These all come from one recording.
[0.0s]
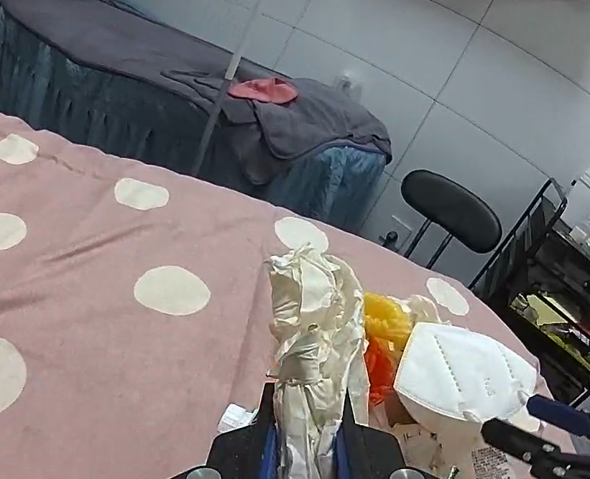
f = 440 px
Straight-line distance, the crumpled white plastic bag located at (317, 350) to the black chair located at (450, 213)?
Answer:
1.150 meters
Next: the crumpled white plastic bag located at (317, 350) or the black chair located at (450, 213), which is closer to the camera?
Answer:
That's the crumpled white plastic bag.
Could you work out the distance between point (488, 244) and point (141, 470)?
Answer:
Estimated: 1.083 meters.
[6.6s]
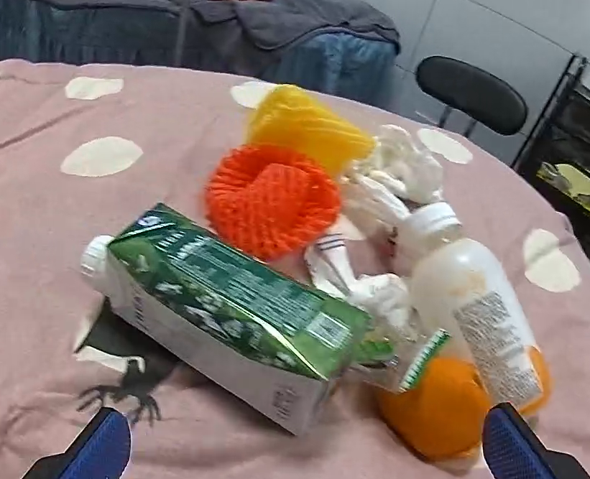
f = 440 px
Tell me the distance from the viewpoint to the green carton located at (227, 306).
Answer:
0.170 meters or so.
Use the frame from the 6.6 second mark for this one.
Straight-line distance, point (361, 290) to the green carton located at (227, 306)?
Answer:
Somewhere around 0.132 meters.
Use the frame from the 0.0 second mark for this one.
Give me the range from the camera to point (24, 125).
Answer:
About 0.561 meters from the camera.
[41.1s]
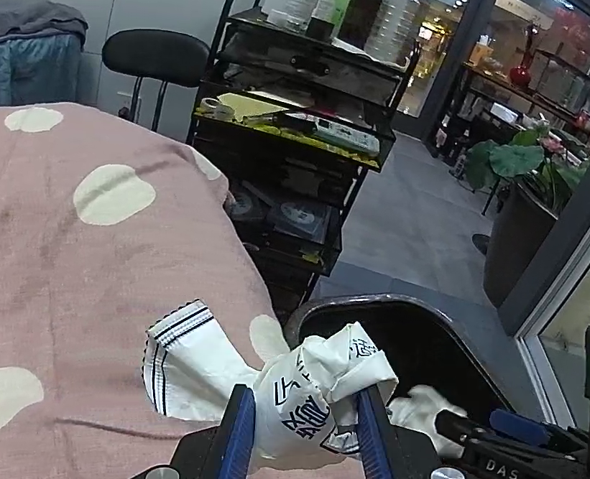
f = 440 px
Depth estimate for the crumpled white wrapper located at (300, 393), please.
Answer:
Roughly 0.122 meters.
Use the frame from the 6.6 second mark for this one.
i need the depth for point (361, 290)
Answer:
The depth is 0.282 meters.
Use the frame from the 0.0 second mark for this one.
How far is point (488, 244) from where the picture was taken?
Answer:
Around 1.112 meters.
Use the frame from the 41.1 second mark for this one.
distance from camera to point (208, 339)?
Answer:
Point (208, 339) sits about 0.134 meters away.
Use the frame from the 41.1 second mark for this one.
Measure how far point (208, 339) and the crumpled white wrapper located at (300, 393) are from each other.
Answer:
Estimated: 0.034 meters.
